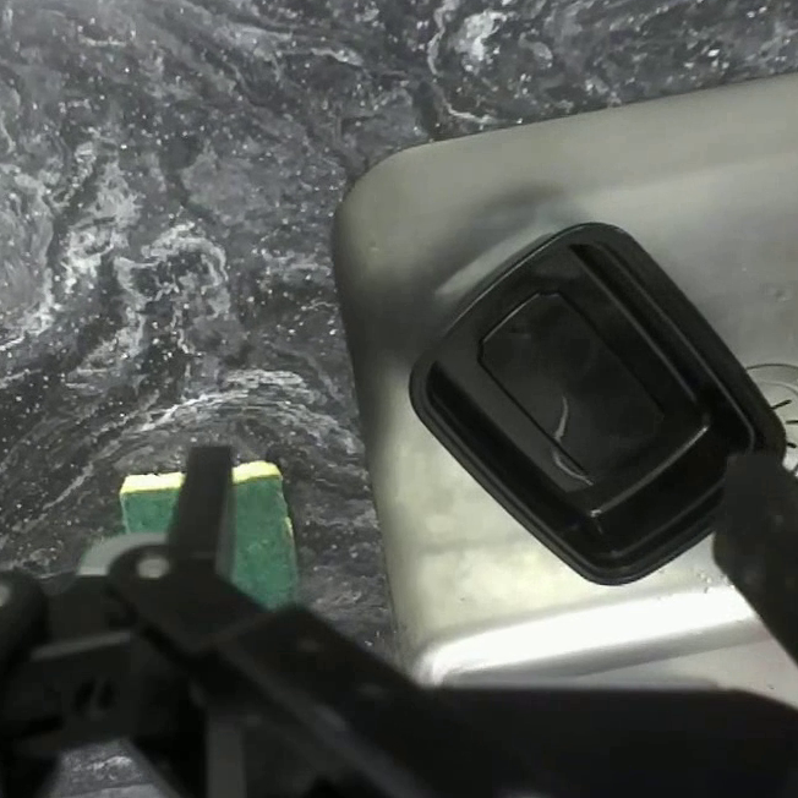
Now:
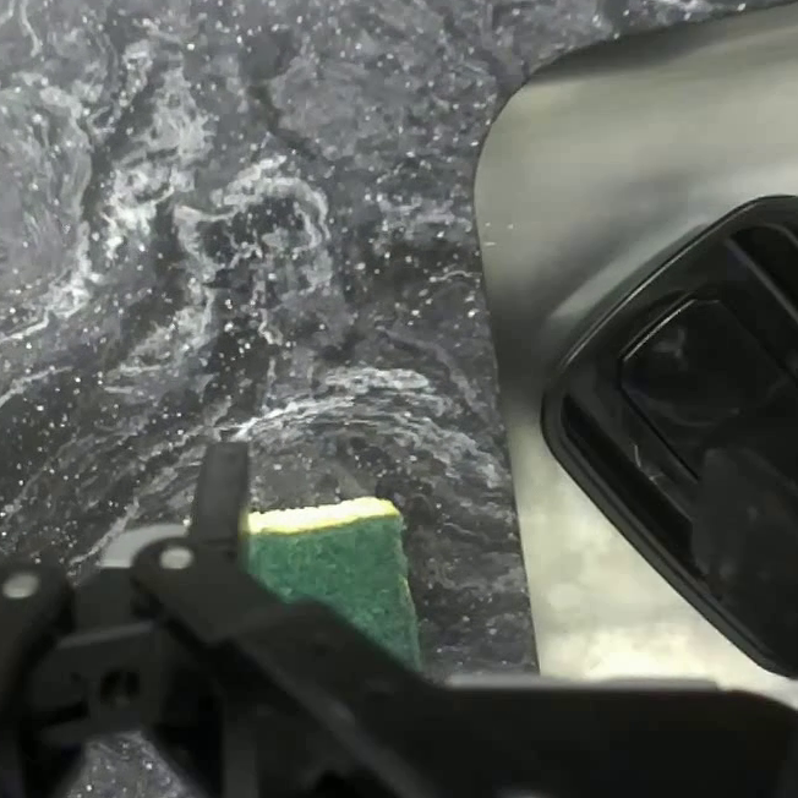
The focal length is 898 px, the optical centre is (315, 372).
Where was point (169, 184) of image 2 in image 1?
[110, 241]
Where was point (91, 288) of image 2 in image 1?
[54, 314]
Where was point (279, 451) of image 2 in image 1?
[195, 428]
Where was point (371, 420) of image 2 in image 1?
[261, 406]
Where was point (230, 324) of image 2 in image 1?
[157, 340]
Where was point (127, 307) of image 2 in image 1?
[81, 328]
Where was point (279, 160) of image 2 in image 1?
[190, 225]
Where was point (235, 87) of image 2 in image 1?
[157, 175]
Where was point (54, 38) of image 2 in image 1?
[24, 140]
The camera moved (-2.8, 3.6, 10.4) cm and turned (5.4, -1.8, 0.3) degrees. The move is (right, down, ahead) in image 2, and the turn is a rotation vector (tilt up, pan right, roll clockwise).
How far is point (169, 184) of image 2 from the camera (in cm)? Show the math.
Same point in image 1: (110, 241)
Lens distortion: small
Corrected for the turn = (110, 241) rotated by (-5.4, 1.8, -0.3) degrees = (141, 328)
Parallax in y = 328 - 184 = 144 px
Pixels from centre = 328 - 372 = -44 px
Depth = (focal length * move down - pixels from centre * move ahead) / parallax = (898 * 3.6 - (-44) * 10.4) / 144 = (3232.8 - (-457.6)) / 144 = 3690.4 / 144 = 25.6 cm
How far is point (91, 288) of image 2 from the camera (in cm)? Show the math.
Same point in image 1: (54, 314)
Lens distortion: small
Corrected for the turn = (54, 314) rotated by (-5.4, 1.8, -0.3) degrees = (85, 400)
Parallax in y = 400 - 288 = 112 px
Pixels from centre = 400 - 372 = 28 px
Depth = (focal length * move down - pixels from centre * move ahead) / parallax = (898 * 3.6 - 28 * 10.4) / 112 = (3232.8 - 291.2) / 112 = 2941.6 / 112 = 26.3 cm
